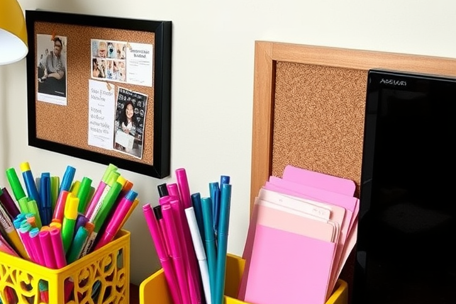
The pink pen at x=189, y=275 to the pink file folder at x=283, y=224, how far, in m?
0.084
How far away does the pink file folder at x=283, y=224 sit from the point where this was shot, in m?
0.834
Where along the depth axis is the spot at pixel x=78, y=150, counting from the camera, in m?
1.065
Let me know the depth of the teal pen at x=220, y=267. In m, please.
0.822
